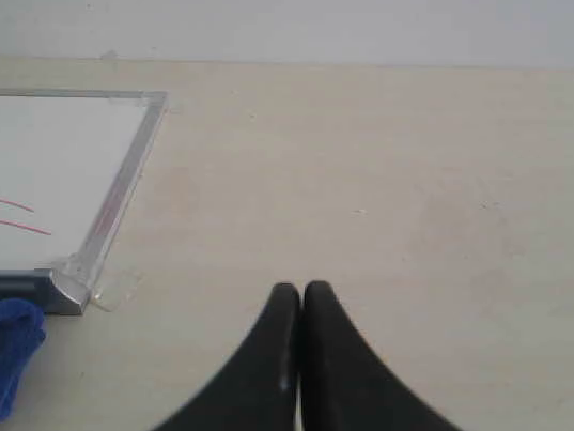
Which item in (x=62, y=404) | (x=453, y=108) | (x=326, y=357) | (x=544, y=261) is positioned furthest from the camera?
(x=453, y=108)

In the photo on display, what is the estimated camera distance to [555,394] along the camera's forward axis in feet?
0.993

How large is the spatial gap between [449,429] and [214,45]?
2.085ft

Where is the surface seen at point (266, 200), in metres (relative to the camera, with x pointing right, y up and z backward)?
(-0.017, 0.013, -0.438)

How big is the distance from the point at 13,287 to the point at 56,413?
84 mm

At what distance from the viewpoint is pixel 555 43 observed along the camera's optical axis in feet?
2.057

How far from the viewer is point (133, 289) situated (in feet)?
1.188

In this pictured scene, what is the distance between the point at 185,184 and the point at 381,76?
1.000 feet

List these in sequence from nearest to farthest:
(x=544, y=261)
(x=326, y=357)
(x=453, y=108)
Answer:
(x=326, y=357) → (x=544, y=261) → (x=453, y=108)

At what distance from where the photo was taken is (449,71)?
64.6 cm

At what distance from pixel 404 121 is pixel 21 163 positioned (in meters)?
0.366

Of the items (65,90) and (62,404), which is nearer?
(62,404)

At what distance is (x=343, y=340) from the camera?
0.299 feet

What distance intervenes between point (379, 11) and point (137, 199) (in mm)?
368

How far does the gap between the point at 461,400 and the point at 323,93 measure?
384 mm

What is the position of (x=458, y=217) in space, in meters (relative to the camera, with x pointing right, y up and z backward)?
(0.138, -0.002, -0.423)

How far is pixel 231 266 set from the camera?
14.89 inches

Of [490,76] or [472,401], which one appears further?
[490,76]

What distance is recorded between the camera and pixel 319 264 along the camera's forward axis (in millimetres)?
380

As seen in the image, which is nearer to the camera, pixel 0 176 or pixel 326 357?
pixel 326 357

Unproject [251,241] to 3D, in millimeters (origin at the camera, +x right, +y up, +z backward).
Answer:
(-26, -19, -399)

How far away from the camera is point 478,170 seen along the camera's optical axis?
1.560 feet

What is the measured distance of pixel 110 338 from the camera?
1.088 feet
